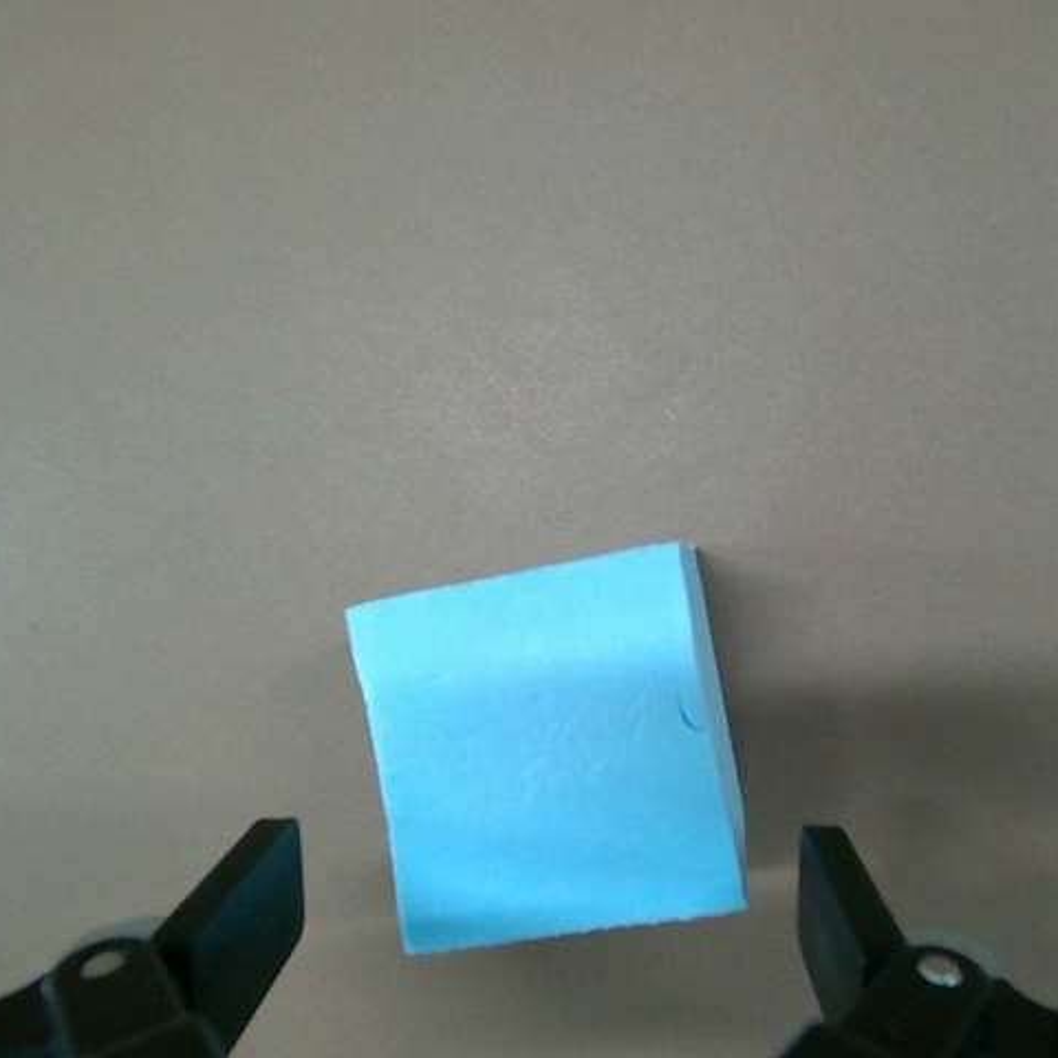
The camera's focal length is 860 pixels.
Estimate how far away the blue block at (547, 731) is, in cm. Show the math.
Real size ≈ 5.7 cm
Edges: (519, 573), (583, 931)
Size in pixels = √((583 - 519)² + (931 - 573)²) = 364 px
Distance = focal length × real size / size in pixels = 860 × 5.7 / 364 = 13.5 cm
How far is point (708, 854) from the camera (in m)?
0.132
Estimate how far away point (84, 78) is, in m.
0.223
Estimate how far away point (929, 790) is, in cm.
19.1
